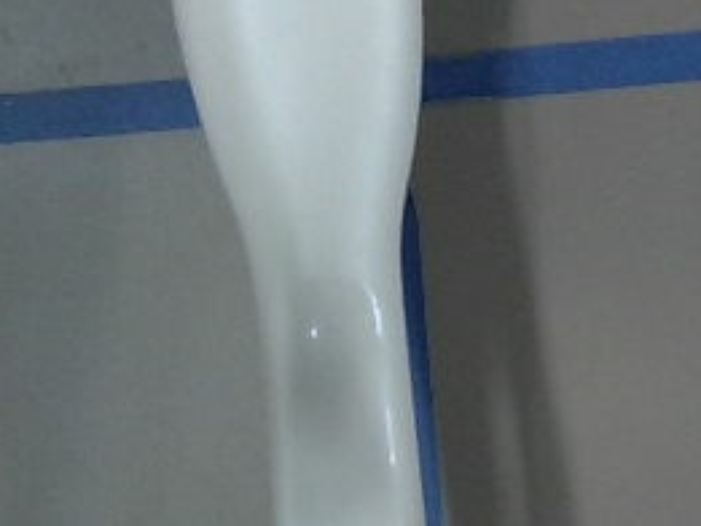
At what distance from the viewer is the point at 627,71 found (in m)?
0.242

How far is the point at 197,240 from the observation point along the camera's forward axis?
252 mm

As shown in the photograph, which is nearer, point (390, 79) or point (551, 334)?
point (390, 79)

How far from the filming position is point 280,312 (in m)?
0.188

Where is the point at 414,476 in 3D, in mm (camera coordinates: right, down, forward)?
(10, 33, 193)

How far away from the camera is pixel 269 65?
18.0 centimetres

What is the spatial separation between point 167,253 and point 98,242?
0.014 metres

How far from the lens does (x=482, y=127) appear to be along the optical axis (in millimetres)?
245

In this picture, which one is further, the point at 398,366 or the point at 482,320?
the point at 482,320

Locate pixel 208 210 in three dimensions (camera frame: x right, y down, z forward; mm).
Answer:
(-28, -11, 250)

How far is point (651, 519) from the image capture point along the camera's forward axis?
273 mm

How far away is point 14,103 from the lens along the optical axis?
24.3 centimetres

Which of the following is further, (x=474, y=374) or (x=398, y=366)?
(x=474, y=374)

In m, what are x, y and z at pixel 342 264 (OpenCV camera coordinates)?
(-0.001, 0.000, 0.186)

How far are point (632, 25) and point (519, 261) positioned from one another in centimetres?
5.2

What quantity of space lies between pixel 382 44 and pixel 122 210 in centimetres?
8.7

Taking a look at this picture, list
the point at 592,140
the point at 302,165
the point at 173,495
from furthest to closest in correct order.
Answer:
the point at 173,495
the point at 592,140
the point at 302,165

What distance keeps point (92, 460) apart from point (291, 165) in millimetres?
109

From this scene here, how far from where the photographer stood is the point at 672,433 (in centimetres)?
26.6

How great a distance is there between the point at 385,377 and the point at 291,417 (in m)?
0.015

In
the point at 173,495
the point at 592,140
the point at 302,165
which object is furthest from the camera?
the point at 173,495

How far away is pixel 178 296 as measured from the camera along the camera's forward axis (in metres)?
0.255

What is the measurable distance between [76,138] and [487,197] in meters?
0.082
